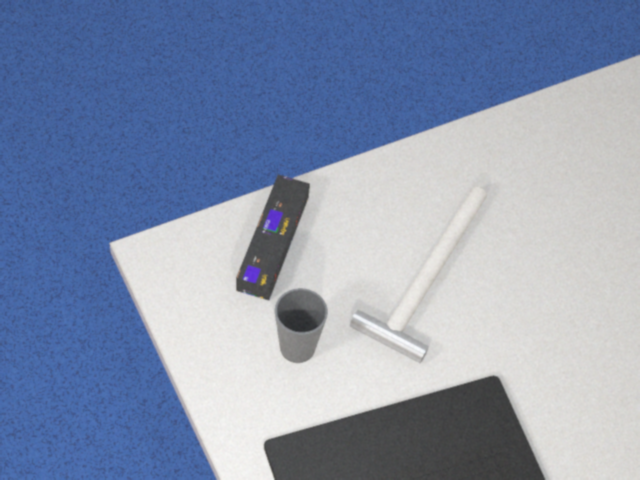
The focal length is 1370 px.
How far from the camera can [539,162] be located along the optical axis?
2074mm

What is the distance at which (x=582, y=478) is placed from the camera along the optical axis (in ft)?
5.890

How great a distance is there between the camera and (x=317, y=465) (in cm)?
176.9

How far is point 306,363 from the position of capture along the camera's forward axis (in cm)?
186.3

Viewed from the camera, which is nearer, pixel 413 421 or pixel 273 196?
pixel 413 421

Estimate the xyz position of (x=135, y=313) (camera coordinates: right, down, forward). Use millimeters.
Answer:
(-395, 157, 2934)

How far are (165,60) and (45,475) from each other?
43.21 inches

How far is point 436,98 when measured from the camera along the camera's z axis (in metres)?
3.308

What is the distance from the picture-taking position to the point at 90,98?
3.243 metres

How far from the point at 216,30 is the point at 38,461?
1.198m

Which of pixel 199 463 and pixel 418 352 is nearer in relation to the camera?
pixel 418 352

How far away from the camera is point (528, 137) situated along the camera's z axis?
209.9 centimetres

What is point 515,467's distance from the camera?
1.785 metres

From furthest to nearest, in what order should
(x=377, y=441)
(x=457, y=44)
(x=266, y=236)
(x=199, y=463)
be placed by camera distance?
1. (x=457, y=44)
2. (x=199, y=463)
3. (x=266, y=236)
4. (x=377, y=441)

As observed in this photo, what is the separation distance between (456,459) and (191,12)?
1.902 metres

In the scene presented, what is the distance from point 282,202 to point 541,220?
38.5cm

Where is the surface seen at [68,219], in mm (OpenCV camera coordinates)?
(-561, -46, 3054)
